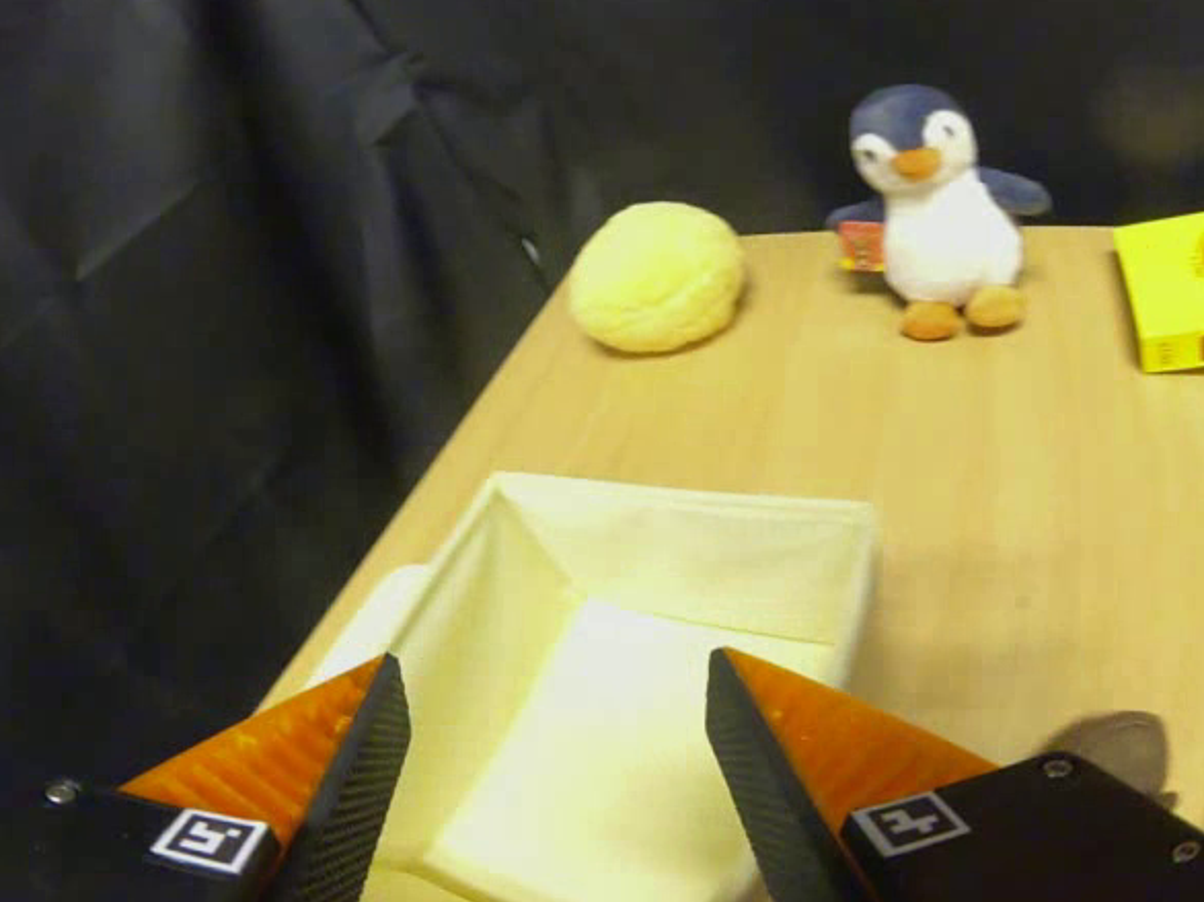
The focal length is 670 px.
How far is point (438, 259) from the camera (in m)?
1.05
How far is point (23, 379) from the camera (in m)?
0.63
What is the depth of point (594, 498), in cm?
30.2
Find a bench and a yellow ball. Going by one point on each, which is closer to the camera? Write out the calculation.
Bench: pixel (1057, 531), depth ≈ 32.4 cm
Yellow ball: pixel (658, 278), depth ≈ 57.0 cm
Comparison: 32.4 < 57.0
Closer to the camera: bench
